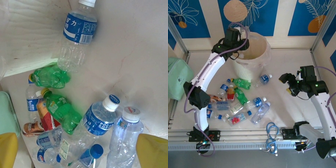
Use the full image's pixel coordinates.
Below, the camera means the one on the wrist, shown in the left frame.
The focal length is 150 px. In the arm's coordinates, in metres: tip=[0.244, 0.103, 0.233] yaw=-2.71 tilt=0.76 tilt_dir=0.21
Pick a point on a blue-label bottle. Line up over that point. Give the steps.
Blue-label bottle: pixel (99, 119)
Where the gripper would land: (164, 78)
Error right in the image ≈ -0.088 m
Error up in the image ≈ -0.091 m
Image right, in the arm's axes = (cos(yaw), sin(yaw)) = (cos(-2.71), sin(-2.71)) = (-0.908, -0.418)
Image up, in the arm's axes = (-sin(yaw), cos(yaw)) = (0.418, -0.908)
Move = error right × image right + error up × image up = -0.088 × (-0.908, -0.418) + (-0.091) × (0.418, -0.908) = (0.042, 0.119) m
New position = tip + move = (0.244, 0.103) + (0.042, 0.119) = (0.286, 0.222) m
Length of the move = √(0.042² + 0.119²) = 0.126 m
Lined up to begin with (within 0.02 m)? 0.126 ≥ 0.02, so no
